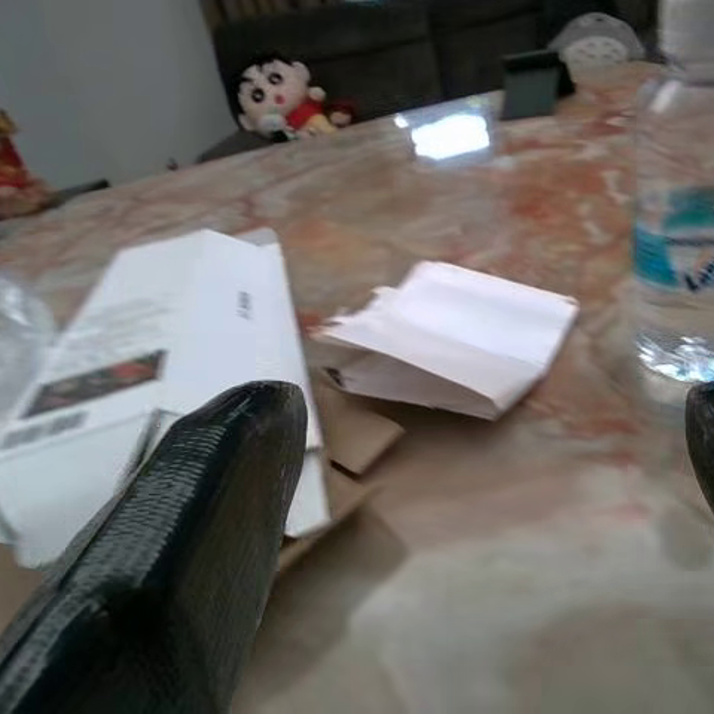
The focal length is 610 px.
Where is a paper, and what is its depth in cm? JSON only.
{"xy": [461, 341], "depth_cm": 27.0}
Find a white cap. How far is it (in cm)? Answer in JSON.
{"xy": [699, 29], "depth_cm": 18.3}
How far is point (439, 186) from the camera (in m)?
0.541
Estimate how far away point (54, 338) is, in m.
0.286
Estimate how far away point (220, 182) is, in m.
0.758
